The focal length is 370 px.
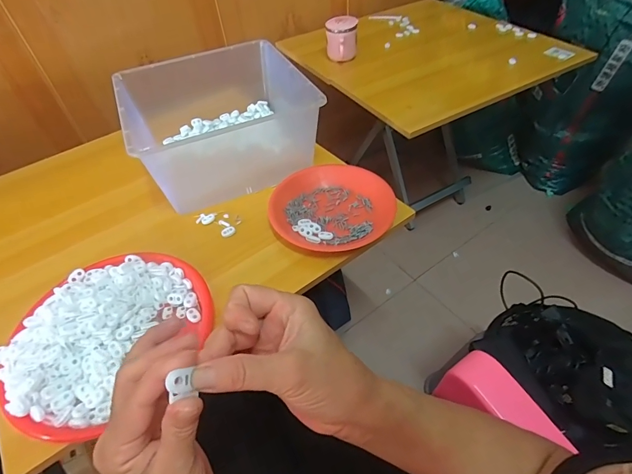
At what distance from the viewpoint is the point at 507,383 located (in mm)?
408

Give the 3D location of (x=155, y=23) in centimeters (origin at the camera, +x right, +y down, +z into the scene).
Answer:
(-38.1, -50.7, 88.8)

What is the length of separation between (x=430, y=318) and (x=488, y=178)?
0.528 meters

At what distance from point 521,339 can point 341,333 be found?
521mm

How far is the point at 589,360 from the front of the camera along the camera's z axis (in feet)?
1.879

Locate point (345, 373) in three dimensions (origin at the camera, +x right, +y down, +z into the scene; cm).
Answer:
(1.8, 8.5, 23.4)

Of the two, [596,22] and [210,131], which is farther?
[596,22]

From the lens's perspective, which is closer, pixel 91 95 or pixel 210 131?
pixel 210 131

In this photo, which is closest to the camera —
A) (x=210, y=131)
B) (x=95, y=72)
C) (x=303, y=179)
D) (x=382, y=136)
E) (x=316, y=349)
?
(x=316, y=349)

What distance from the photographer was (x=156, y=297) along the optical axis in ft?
1.622

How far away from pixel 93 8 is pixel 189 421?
935 millimetres

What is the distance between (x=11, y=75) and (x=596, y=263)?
1494 mm

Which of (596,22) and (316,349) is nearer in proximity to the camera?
(316,349)

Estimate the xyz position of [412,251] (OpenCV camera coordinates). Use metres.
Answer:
(0.298, 0.046, 1.151)

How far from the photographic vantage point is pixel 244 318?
9.49 inches

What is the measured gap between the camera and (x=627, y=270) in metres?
0.979

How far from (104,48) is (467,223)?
3.571ft

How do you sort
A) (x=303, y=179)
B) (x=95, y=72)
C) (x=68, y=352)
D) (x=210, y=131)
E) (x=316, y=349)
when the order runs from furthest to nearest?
(x=95, y=72), (x=210, y=131), (x=303, y=179), (x=68, y=352), (x=316, y=349)

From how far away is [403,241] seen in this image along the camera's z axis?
45.96 inches

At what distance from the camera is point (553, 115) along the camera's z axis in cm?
111.2

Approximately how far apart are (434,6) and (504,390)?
48.48 inches

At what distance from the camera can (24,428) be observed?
0.387 meters

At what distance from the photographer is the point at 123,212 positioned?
0.610 metres
